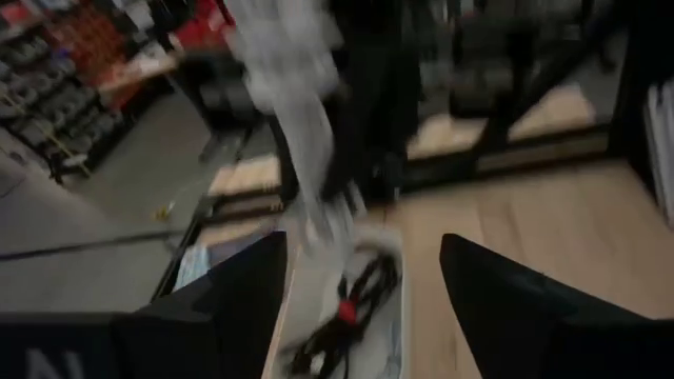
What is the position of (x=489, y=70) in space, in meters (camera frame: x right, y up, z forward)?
(0.076, 0.062, 0.172)

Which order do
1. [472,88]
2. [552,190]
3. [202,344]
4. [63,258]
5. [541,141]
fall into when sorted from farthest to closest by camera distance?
[63,258]
[541,141]
[552,190]
[472,88]
[202,344]

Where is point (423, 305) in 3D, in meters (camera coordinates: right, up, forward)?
(0.105, -0.141, 0.423)

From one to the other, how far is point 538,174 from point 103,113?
13.723 ft

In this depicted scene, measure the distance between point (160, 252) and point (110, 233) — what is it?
2.181 feet

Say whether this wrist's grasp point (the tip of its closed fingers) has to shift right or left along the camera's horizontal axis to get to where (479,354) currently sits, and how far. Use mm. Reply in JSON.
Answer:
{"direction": "right", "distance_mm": 25}

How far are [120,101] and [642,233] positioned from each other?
436.8 centimetres

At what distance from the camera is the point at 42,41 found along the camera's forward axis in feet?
10.112

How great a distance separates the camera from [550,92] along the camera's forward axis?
40.6cm

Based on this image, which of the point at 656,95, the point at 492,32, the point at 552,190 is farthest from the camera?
the point at 552,190

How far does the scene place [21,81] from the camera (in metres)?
2.908

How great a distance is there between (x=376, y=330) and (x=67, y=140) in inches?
150.18

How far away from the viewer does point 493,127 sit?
46.0 centimetres

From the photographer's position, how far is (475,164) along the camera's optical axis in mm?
525

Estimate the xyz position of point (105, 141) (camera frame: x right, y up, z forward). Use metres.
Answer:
(-2.377, 0.518, 3.434)

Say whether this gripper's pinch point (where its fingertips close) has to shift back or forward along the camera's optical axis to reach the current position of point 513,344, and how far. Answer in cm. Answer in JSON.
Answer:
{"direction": "back", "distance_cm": 3.8}

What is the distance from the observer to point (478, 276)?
0.085m

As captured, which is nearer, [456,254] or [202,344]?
[202,344]

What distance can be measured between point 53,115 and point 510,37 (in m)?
4.056

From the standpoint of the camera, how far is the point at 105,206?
2730mm

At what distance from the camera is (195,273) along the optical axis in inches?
23.44

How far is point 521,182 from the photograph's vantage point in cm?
49.2

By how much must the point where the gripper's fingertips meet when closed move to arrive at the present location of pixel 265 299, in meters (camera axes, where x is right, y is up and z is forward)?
(-0.028, -0.007, -0.027)

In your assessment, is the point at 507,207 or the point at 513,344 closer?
the point at 513,344

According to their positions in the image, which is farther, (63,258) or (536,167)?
(63,258)

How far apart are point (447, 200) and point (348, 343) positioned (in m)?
0.258

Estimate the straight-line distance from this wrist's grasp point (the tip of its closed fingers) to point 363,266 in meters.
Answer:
0.338
